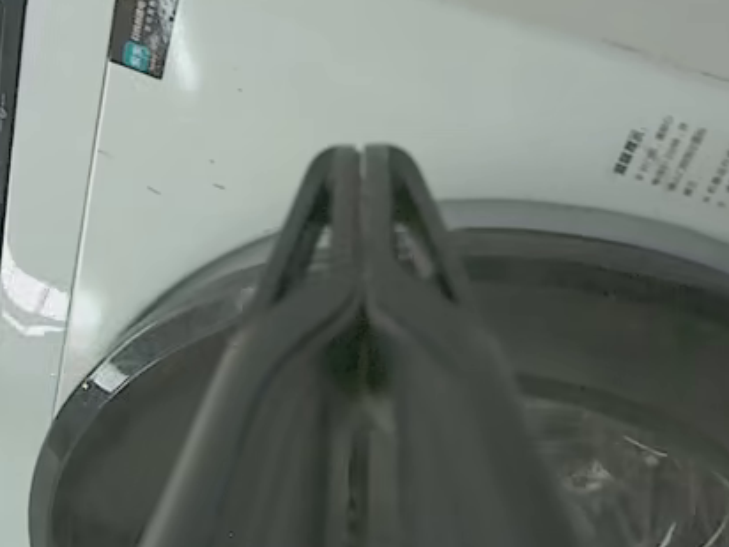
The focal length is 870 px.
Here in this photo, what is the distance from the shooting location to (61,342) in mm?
445

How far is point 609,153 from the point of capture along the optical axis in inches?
13.21

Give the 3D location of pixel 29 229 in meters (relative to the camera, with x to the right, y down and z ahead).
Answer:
(-0.158, -0.021, 0.410)

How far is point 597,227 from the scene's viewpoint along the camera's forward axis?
33.9 cm

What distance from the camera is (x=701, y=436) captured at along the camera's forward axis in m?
0.385

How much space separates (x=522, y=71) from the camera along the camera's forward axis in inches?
12.64

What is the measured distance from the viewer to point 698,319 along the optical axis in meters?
0.330

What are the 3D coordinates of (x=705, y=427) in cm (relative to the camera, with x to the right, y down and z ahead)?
(14.1, 6.3, 38.1)

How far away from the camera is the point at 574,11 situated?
1.087ft

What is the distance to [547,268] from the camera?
32.8 centimetres

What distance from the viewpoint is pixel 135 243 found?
1.313 ft

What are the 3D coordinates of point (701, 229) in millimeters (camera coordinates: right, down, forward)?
(132, -18, 349)
